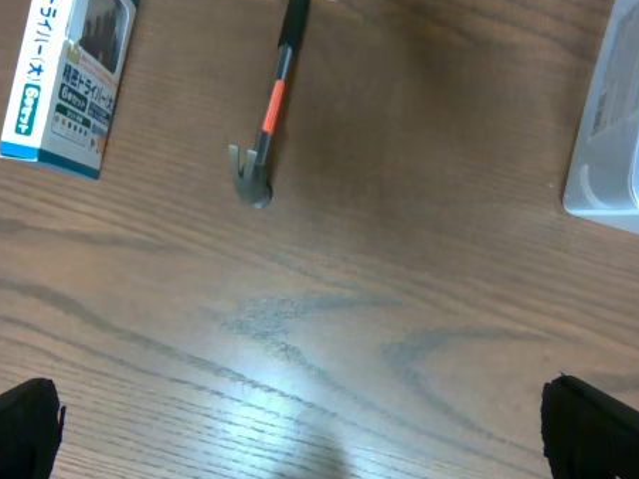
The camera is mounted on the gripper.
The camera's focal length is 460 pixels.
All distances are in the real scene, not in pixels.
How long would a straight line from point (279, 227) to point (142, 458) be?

Roughly 18.0 centimeters

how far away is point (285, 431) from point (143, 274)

Roughly 14.2 centimeters

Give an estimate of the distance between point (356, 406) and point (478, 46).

Roughly 25.4 centimeters

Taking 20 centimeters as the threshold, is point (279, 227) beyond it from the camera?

Yep

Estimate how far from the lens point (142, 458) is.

Roughly 30.6 centimeters

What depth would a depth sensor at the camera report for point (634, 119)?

Roughly 22.3 centimeters

